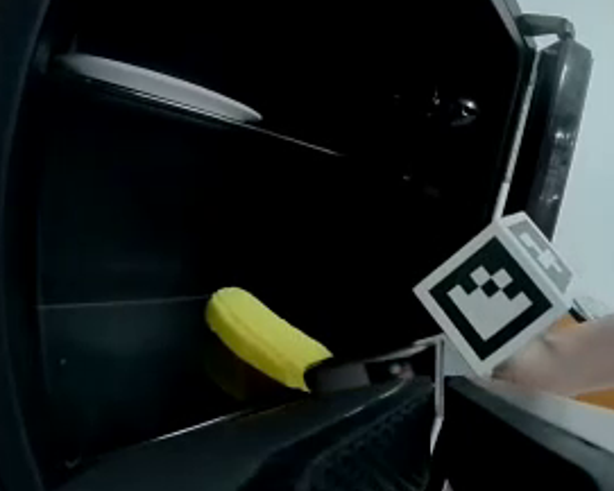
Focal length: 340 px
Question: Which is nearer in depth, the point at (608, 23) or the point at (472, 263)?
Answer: The point at (472, 263).

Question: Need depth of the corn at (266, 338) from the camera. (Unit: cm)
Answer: 31.2 cm.

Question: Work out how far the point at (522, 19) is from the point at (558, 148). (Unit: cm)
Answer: 13.2 cm.

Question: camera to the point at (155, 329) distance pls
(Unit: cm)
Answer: 43.6 cm.

